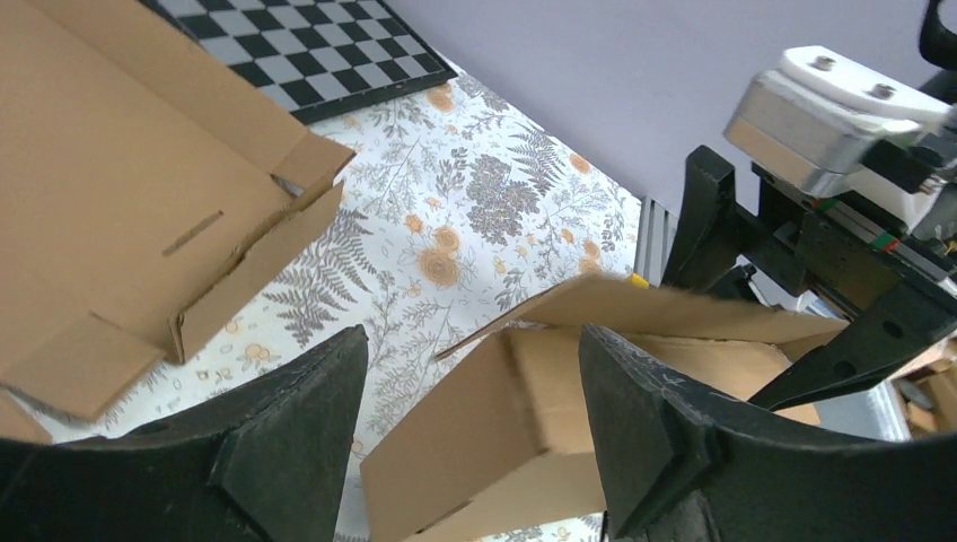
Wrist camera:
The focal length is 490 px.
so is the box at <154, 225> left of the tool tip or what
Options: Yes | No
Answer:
Yes
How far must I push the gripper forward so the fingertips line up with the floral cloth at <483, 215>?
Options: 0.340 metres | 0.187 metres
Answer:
0.340 metres
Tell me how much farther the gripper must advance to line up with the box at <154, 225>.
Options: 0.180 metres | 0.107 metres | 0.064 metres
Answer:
0.180 metres
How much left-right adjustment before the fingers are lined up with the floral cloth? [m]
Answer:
0.005 metres right
